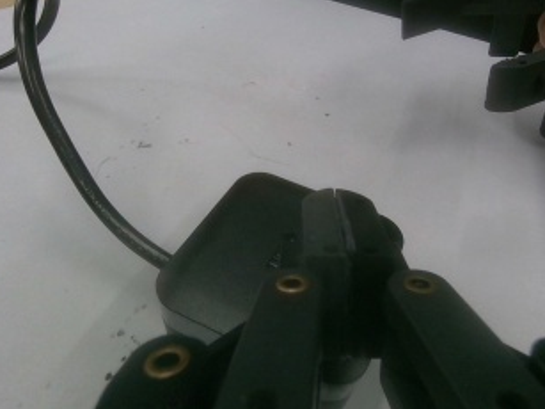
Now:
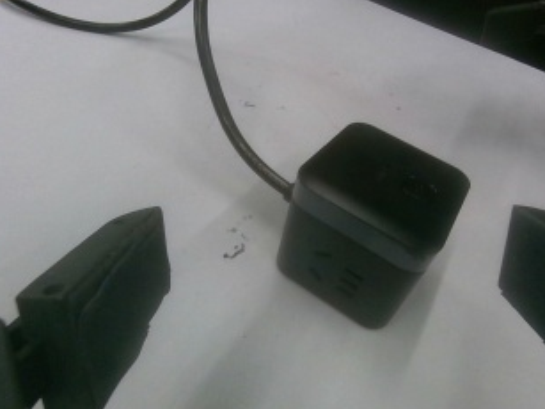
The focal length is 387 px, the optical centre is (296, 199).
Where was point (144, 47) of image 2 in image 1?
[9, 90]
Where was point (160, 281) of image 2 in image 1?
on the gripper
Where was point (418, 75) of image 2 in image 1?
[347, 69]
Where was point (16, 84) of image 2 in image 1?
out of view
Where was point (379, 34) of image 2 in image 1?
[300, 27]
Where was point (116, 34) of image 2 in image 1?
out of view
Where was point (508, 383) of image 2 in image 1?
out of view
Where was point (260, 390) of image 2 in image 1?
out of view
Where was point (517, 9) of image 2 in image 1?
out of view
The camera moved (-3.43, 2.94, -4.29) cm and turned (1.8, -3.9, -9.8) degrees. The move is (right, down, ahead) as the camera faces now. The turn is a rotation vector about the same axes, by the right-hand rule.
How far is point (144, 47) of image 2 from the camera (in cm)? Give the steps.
Match in image 1: (9, 90)
Lens distortion: small
With the camera's turn undone = (9, 90) rotated by (-1.8, 3.9, 9.8) degrees = (70, 65)
Parallax in x = 70 - 144 = -74 px
Pixels from centre = 70 - 296 = -226 px
Depth = (focal length * move right - pixels from centre * move ahead) / parallax = (387 * (-3.43) - (-226) * (-4.29)) / (-74) = (-1327.41 - 969.54) / (-74) = -2296.95 / (-74) = 31.0 cm
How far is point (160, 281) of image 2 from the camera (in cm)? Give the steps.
Match in image 1: it moves with the camera, so can't triangulate
Estimated depth: about 8.2 cm
